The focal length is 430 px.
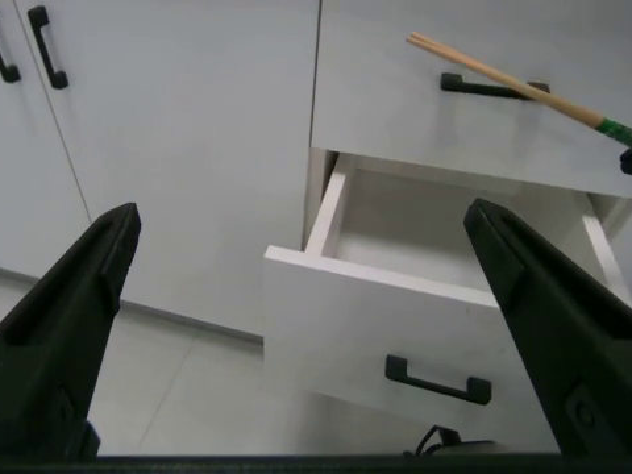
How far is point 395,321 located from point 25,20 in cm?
57.2

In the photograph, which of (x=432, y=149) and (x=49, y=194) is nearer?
(x=432, y=149)

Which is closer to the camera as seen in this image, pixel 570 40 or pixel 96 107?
pixel 570 40

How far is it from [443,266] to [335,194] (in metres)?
0.219

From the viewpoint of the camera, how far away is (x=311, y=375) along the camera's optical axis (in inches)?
19.79

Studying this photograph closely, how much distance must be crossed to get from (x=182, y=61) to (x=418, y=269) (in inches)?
16.71

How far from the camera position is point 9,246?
80.5cm

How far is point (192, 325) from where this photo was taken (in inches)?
36.04

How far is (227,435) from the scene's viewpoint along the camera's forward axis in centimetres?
77.8

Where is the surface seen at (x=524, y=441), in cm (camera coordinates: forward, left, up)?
(49.5, -22.9, -22.7)

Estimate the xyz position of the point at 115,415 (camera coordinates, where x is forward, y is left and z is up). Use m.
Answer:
(0.776, 0.378, -0.337)

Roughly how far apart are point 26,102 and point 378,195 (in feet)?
1.845

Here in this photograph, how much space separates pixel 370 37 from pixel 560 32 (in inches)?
6.86

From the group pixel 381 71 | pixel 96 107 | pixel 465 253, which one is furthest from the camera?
pixel 465 253

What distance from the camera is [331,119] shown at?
0.523m

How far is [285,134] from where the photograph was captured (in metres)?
0.546

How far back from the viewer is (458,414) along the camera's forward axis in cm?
48.9

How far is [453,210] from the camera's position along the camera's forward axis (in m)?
0.748

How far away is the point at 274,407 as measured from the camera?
821mm

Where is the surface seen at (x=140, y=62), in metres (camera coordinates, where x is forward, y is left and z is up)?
(0.520, 0.218, 0.216)

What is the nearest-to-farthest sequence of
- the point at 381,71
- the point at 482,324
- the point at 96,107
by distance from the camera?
the point at 482,324 < the point at 381,71 < the point at 96,107

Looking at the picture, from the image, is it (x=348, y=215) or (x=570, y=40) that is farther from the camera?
(x=348, y=215)

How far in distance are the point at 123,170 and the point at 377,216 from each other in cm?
40.6
